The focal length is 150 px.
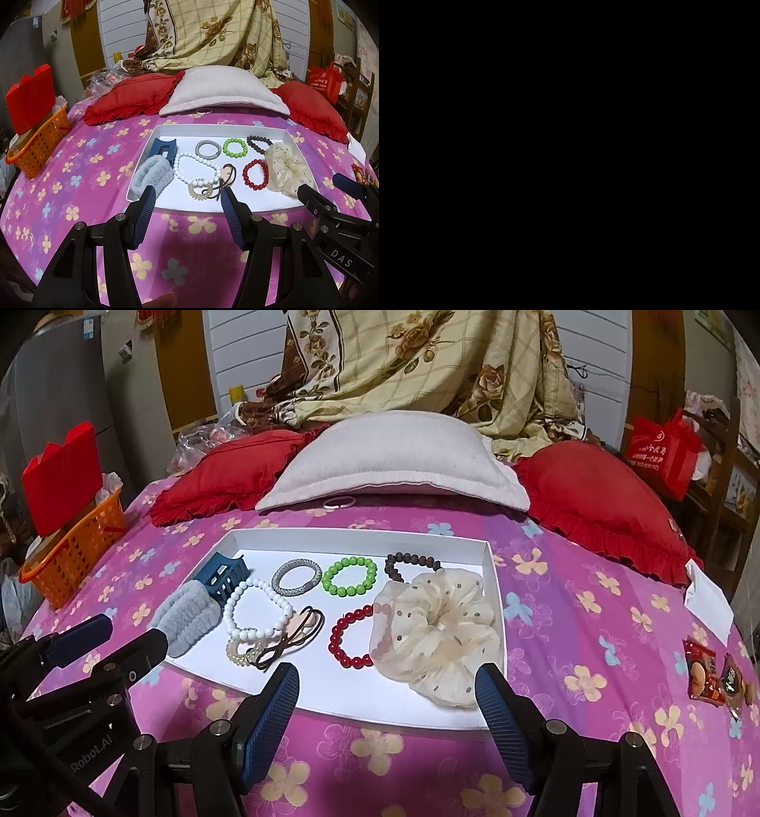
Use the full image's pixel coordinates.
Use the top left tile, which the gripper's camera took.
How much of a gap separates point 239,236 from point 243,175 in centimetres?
20.3

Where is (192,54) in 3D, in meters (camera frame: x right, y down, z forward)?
(0.033, -0.643, 0.773)

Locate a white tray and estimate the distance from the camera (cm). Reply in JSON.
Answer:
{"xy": [260, 205], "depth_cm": 21.6}

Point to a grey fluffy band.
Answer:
(152, 177)

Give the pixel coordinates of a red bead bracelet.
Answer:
(256, 175)

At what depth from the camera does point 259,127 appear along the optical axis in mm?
322

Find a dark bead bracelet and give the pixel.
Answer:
[258, 143]

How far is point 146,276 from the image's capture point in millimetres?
147

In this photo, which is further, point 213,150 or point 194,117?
point 194,117

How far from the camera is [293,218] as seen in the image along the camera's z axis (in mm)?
186

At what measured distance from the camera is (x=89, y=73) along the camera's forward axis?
96.6 centimetres

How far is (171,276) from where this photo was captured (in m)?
0.15

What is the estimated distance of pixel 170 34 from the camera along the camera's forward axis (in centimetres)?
73.7

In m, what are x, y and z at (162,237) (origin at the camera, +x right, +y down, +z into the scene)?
(-0.037, 0.124, 0.193)

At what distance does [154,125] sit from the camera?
40.6 cm

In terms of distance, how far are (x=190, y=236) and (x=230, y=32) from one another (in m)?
0.99

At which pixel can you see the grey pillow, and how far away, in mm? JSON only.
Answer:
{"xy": [222, 91], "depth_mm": 402}

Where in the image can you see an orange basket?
[39, 144]

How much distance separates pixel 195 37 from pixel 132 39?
0.51 m

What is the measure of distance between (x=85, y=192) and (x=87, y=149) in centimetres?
15.9

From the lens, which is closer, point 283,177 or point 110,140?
point 283,177

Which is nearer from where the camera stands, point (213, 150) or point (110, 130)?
point (213, 150)

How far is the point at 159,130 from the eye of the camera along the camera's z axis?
357 millimetres
